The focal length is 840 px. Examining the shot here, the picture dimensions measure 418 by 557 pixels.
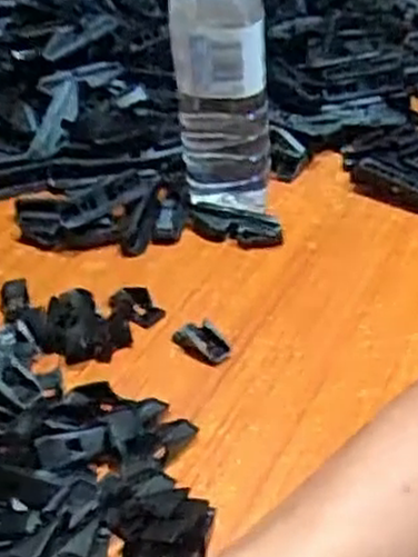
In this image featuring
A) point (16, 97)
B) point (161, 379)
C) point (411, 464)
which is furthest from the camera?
point (16, 97)

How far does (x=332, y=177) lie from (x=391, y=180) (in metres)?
0.06

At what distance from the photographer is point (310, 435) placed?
0.46 metres

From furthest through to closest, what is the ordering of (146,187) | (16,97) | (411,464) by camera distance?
1. (16,97)
2. (146,187)
3. (411,464)

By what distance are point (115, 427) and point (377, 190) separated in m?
0.30

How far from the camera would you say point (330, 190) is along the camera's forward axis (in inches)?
26.46

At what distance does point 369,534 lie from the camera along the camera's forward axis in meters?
0.31

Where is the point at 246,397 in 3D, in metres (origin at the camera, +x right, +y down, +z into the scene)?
(0.022, 0.071, 0.496)

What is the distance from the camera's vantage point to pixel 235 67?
0.57m

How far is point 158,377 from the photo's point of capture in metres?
0.51

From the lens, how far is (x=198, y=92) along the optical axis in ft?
1.95

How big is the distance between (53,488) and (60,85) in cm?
41.0

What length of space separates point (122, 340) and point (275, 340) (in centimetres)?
9.8

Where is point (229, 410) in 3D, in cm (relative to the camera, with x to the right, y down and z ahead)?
(1.2, 7.8, 48.8)

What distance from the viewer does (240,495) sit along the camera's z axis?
44.1cm

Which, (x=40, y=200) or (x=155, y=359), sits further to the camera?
(x=40, y=200)

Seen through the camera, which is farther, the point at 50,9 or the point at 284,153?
the point at 50,9

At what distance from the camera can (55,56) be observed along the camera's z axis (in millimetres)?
756

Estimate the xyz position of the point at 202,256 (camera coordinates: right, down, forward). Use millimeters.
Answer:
(-4, -16, 619)

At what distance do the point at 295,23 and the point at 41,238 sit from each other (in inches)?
14.41

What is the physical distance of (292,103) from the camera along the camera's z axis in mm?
719

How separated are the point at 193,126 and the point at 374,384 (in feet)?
0.80

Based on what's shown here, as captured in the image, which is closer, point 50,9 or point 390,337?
point 390,337
